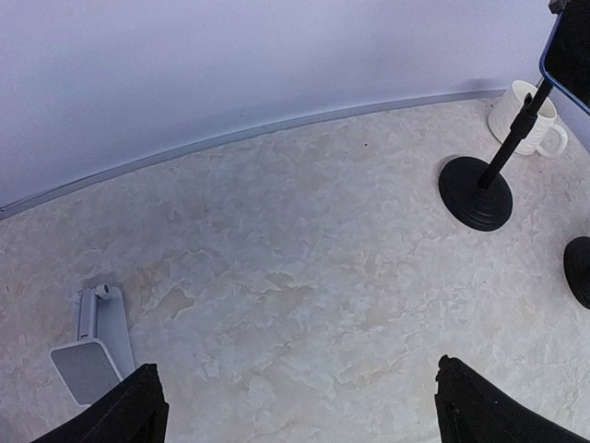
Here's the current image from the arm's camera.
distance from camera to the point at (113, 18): 0.251 meters
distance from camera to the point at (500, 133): 0.439 meters
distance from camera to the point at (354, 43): 0.380 meters
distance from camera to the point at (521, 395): 0.265 meters
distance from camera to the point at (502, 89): 0.548 meters
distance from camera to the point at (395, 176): 0.402 meters
